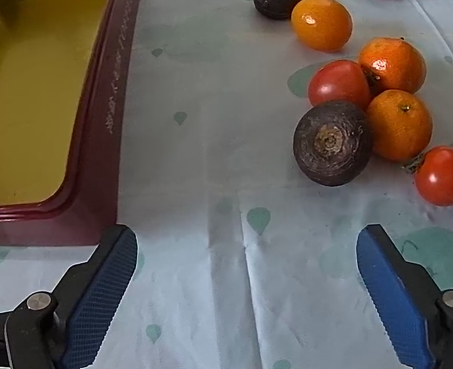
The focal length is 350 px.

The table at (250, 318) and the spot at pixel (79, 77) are 0.178 metres apart.
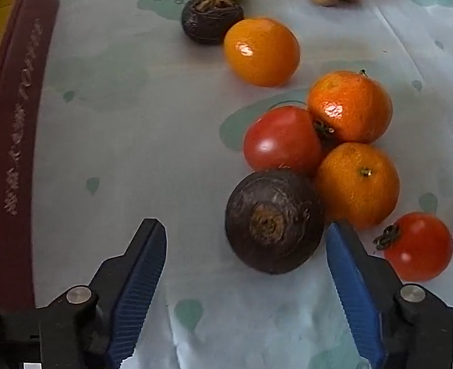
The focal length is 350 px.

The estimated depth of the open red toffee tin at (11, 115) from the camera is 0.135 metres.
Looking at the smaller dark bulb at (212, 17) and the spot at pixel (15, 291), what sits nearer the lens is the spot at pixel (15, 291).
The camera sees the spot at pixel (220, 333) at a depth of 0.130 metres.
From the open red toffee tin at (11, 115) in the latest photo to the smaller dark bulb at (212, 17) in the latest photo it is 0.116 metres.
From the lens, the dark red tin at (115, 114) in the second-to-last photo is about 0.177 metres away.
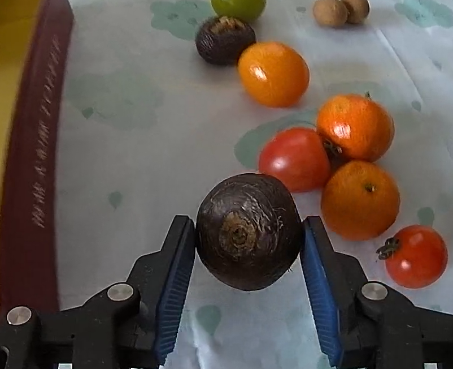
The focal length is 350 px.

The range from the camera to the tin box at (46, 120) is 0.162 metres.
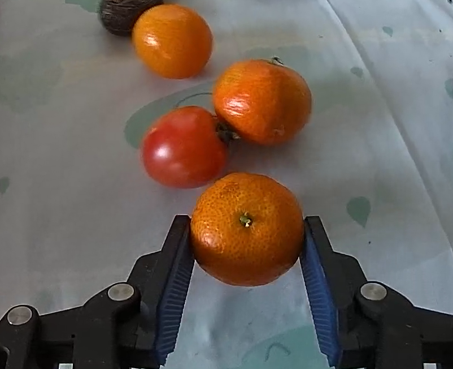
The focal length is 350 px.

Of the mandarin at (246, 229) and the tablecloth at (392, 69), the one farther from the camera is the tablecloth.
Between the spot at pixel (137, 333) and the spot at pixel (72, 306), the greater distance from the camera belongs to the spot at pixel (72, 306).
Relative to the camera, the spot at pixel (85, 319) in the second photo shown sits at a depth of 0.075 metres.
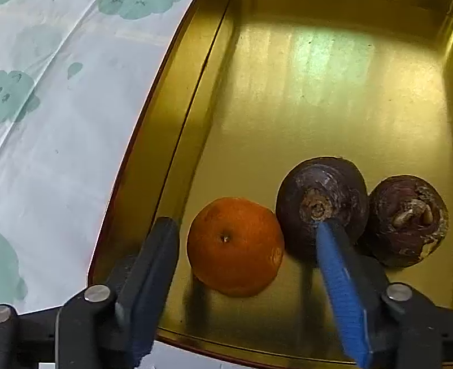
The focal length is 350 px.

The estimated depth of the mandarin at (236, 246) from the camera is 0.123 metres.
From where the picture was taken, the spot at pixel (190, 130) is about 0.174 metres away.
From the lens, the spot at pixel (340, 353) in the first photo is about 0.133 metres away.
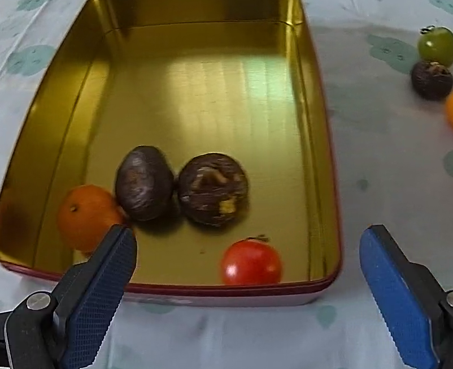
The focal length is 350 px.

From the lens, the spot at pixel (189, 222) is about 0.197 metres away.
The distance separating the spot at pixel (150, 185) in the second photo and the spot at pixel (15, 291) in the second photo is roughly 0.077 metres.
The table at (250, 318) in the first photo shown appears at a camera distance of 0.143 metres.
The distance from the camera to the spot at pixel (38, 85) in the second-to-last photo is 0.200 metres.
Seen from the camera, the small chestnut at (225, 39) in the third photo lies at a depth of 0.188 metres.
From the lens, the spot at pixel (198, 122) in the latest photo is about 0.230 metres away.
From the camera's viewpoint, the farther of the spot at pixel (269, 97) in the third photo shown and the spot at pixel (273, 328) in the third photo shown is the spot at pixel (269, 97) in the third photo shown.
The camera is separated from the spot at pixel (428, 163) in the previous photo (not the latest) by 0.157 metres.
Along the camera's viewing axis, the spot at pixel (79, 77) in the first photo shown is 0.208 metres out.
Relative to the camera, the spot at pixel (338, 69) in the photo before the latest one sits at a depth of 0.183 metres.
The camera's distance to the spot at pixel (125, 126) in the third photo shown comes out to 0.183 metres.
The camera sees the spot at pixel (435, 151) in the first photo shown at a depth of 0.148 metres.
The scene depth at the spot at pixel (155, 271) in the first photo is 0.155 metres.
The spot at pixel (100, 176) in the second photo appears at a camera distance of 0.156 metres.
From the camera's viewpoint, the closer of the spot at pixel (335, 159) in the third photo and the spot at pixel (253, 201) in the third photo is the spot at pixel (253, 201) in the third photo.
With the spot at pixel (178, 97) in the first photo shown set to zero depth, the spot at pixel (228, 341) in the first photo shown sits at -0.056 metres.
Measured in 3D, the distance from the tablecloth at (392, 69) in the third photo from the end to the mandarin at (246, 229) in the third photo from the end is 0.136 metres.
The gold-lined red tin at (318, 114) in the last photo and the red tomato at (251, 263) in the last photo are 0.087 metres apart.
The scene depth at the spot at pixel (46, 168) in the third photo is 0.157 metres.
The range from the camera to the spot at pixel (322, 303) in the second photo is 0.135 metres.
